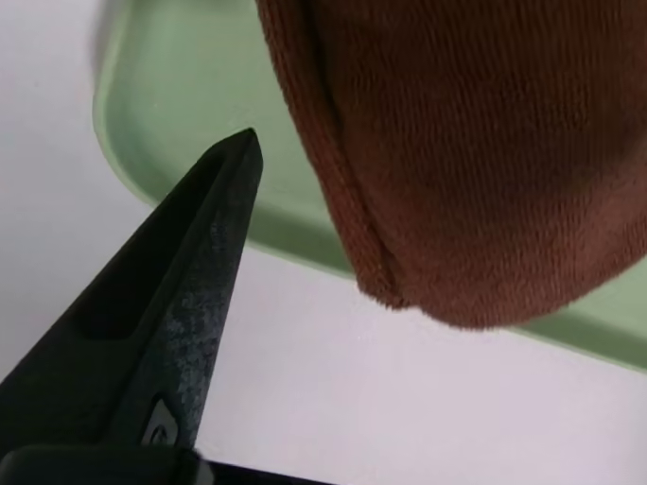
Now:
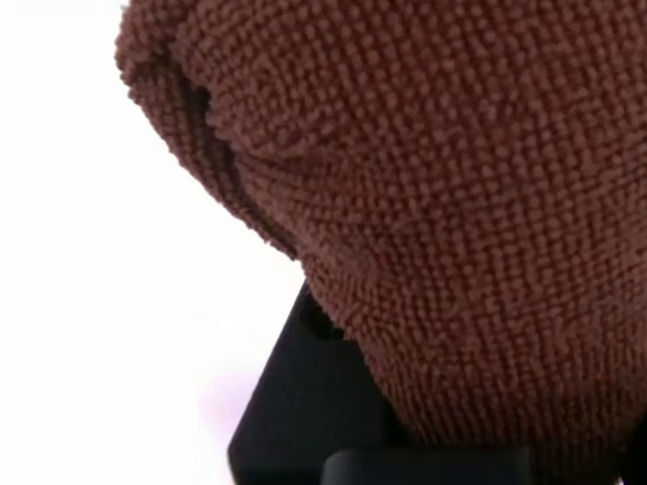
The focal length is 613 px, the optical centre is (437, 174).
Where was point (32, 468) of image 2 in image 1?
out of view
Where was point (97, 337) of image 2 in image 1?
out of view
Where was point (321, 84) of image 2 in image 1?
moved
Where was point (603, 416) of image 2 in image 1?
on the gripper
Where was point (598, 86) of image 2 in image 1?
moved
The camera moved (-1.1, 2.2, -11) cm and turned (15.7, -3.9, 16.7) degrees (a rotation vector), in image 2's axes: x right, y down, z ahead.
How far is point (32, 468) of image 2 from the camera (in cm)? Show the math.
Match in image 1: out of view, so can't triangulate
Estimated depth ~ 28.8 cm
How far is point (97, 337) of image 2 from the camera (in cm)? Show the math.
Match in image 1: out of view, so can't triangulate
Estimated depth ~ 27.4 cm
